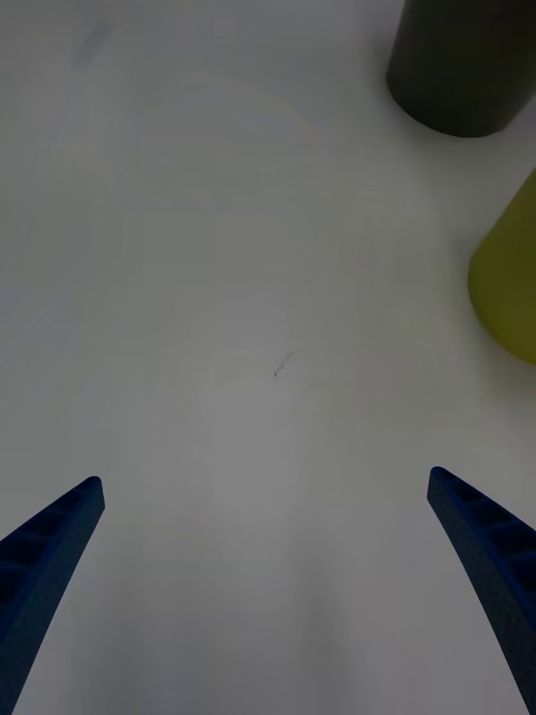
[request] Need depth of the gray bin at (x=463, y=67) from the camera.
[reply] Roughly 42.5 centimetres.
[request] Guess how far the spot at pixel (x=434, y=475) is from the lens.
[reply] Roughly 15.8 centimetres.
[request] Could you figure out which of the spot at pixel (x=50, y=555) and the spot at pixel (x=241, y=634) is farther away?
[reply] The spot at pixel (x=241, y=634).
[request] Quick check: how far is the spot at pixel (x=277, y=197) from the gray bin at (x=463, y=67)?
[reply] Roughly 22.4 centimetres.
[request] Is the spot at pixel (x=204, y=661) farther from the camera than the spot at pixel (x=277, y=197), or is it the other way around?
[reply] The spot at pixel (x=277, y=197).
[request] The spot at pixel (x=242, y=323) is how far from the camera?
[reply] Roughly 36.9 centimetres.
